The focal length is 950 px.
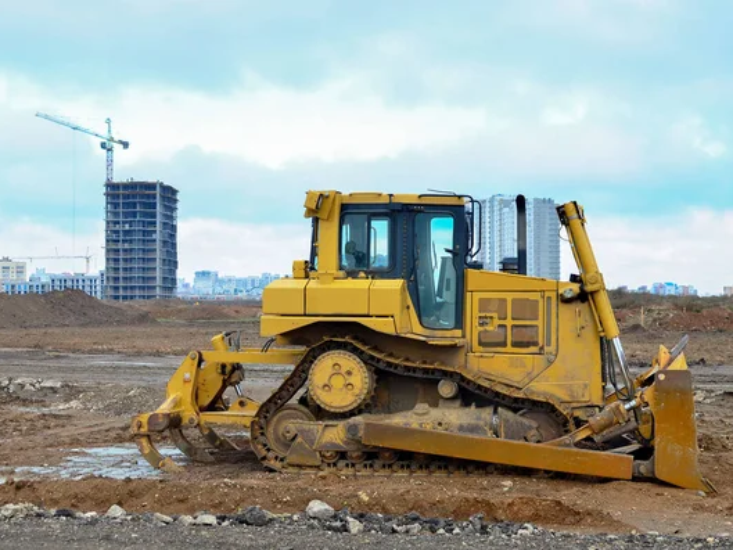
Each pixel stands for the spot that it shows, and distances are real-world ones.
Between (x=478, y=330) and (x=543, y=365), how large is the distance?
851 millimetres

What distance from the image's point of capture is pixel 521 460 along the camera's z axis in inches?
406

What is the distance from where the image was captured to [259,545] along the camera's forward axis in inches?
293

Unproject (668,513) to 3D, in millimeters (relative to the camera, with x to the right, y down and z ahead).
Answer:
(2889, 2279, 9119)

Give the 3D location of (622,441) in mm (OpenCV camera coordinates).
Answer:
(3048, 1978, 11332)

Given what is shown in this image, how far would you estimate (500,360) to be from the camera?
11140 millimetres

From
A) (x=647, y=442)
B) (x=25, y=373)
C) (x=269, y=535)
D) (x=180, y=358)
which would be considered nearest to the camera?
(x=269, y=535)

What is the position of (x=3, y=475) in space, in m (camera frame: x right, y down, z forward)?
(-4.43, 2.45, 11.53)

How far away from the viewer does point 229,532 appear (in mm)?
7860

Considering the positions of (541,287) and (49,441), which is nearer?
(541,287)

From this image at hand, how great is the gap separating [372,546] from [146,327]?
1825 inches

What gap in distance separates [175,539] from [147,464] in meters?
4.97

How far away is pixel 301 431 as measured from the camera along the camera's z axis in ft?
35.8

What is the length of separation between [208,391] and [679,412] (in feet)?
18.6

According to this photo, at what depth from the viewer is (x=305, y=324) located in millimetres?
10851

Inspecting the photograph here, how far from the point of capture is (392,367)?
10.9 meters

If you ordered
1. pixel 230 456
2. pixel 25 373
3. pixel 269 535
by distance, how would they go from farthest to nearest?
pixel 25 373 → pixel 230 456 → pixel 269 535

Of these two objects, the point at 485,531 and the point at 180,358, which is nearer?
the point at 485,531

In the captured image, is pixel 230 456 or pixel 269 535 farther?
pixel 230 456

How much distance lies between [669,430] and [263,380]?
47.4ft

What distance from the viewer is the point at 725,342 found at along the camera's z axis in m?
34.5

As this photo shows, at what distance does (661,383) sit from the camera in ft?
33.7

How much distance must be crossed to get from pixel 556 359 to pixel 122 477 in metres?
5.37
